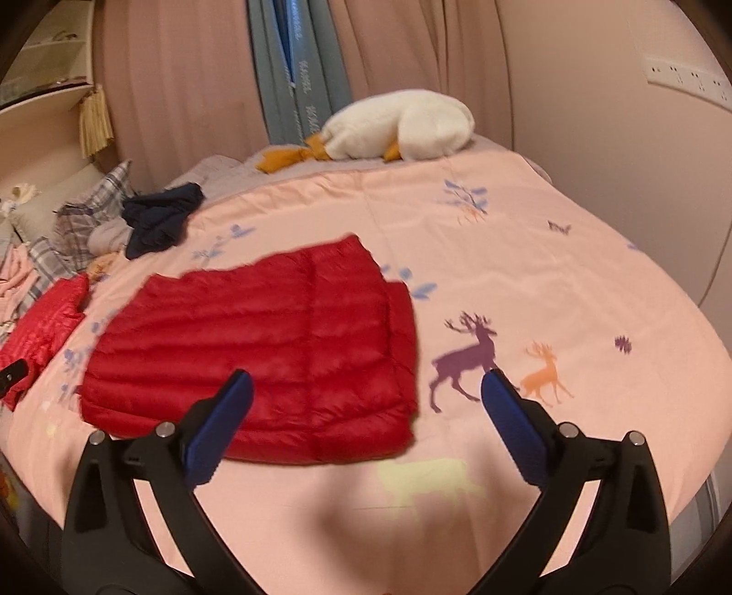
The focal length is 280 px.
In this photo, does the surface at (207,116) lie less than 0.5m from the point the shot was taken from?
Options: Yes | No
No
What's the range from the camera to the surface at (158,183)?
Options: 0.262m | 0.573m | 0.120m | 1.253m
1.253m
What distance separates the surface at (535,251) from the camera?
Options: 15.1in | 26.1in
15.1in
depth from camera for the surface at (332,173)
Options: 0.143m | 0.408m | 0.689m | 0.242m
0.689m
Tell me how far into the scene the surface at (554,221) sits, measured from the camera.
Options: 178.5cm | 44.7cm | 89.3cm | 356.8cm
44.7cm
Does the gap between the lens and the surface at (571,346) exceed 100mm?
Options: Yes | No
Yes
